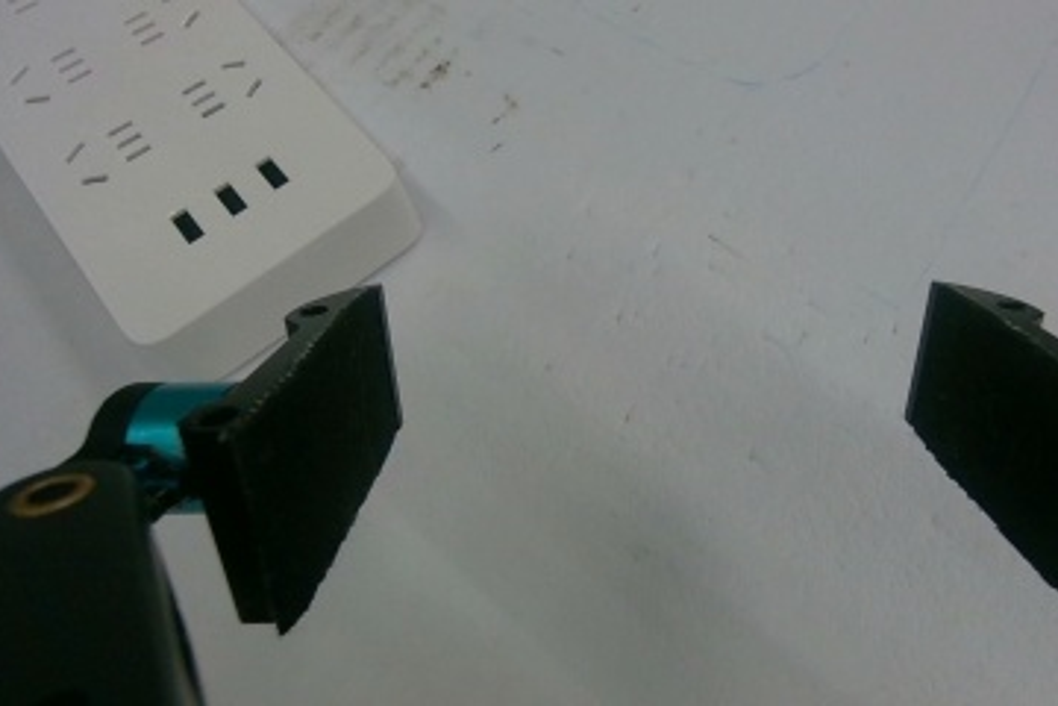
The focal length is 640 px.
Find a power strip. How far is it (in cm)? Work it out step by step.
Pixel: (218, 192)
Endpoints: (50, 222), (292, 61)
Span in the image = sqrt((292 - 50)^2 + (222 - 61)^2) = 291 px
Physical span ≈ 8.5 cm
Depth = focal length * physical span / span in the image = 640 * 8.5 / 291 = 18.7 cm
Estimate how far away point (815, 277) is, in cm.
21.0
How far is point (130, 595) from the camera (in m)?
0.051
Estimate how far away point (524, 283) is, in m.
0.208
